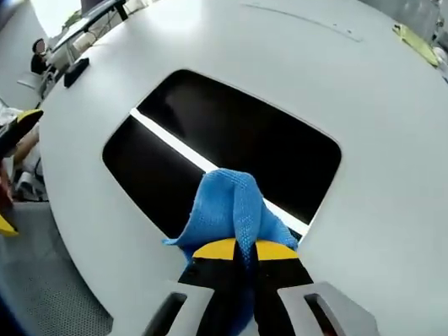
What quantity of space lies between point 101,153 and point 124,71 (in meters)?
0.170

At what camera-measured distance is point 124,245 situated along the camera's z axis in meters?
0.146

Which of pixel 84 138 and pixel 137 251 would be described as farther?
pixel 84 138

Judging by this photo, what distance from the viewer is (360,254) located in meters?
0.111

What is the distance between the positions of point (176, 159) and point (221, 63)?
0.146 metres

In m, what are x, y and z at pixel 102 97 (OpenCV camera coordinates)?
(-0.210, -0.116, 0.235)

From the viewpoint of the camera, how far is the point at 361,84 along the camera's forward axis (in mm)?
171

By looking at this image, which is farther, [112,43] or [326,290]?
[112,43]

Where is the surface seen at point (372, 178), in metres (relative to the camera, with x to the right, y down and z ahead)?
(0.147, 0.013, 0.132)

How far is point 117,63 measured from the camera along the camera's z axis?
0.889 feet

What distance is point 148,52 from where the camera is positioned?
0.854 ft

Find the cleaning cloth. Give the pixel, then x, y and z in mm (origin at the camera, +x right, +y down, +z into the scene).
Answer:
(230, 211), at (4, 29, 116)

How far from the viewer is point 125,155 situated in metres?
0.176

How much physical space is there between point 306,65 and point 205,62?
0.141 m

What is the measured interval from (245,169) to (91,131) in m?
0.233

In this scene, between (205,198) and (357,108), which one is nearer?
(205,198)

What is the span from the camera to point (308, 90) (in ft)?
0.579

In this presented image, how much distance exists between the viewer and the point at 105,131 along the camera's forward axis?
0.665 feet
